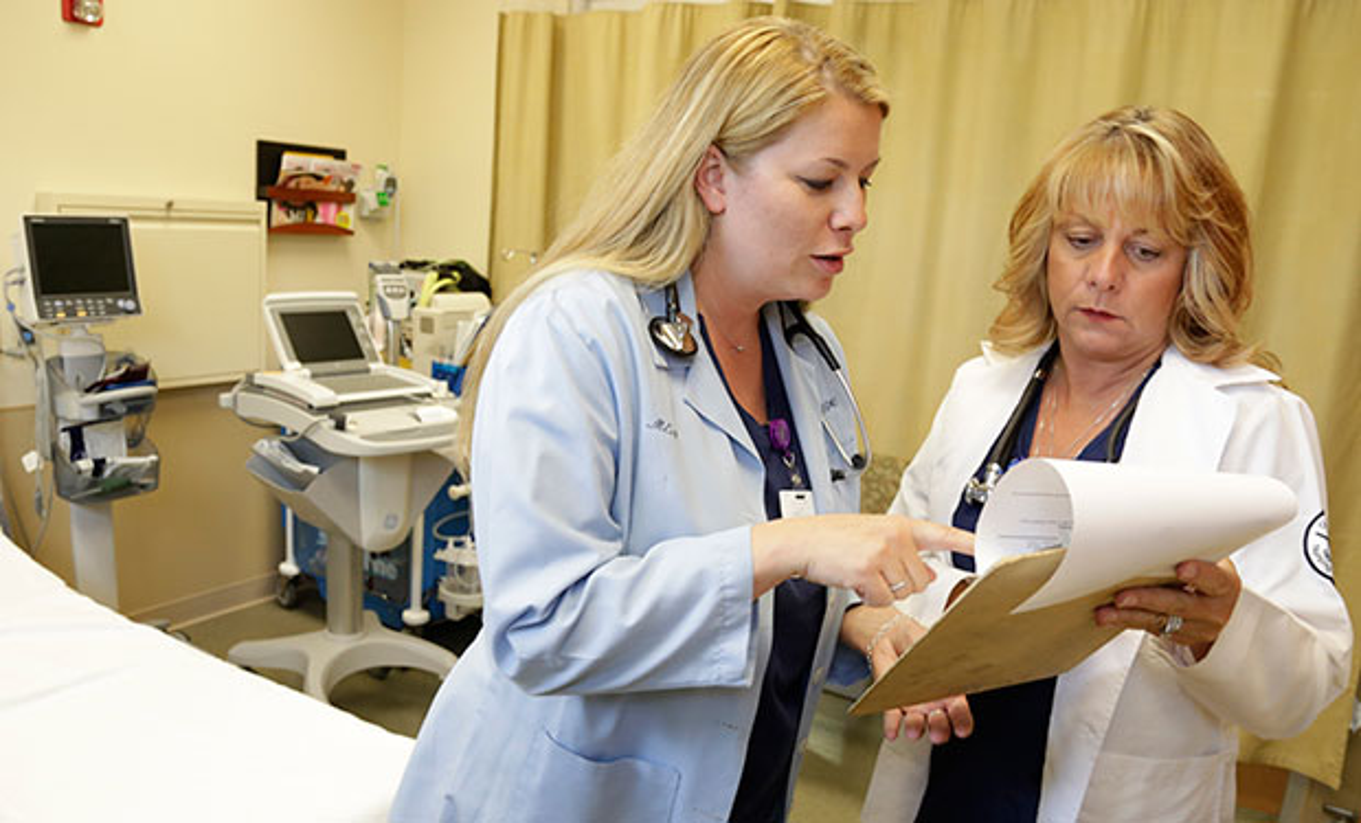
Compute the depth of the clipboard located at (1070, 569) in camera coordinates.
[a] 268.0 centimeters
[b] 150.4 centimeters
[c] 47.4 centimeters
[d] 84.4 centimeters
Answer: d
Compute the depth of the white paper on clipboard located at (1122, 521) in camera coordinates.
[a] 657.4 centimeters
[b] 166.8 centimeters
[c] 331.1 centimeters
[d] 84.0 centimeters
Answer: d
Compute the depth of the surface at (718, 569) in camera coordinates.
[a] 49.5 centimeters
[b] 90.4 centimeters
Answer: b
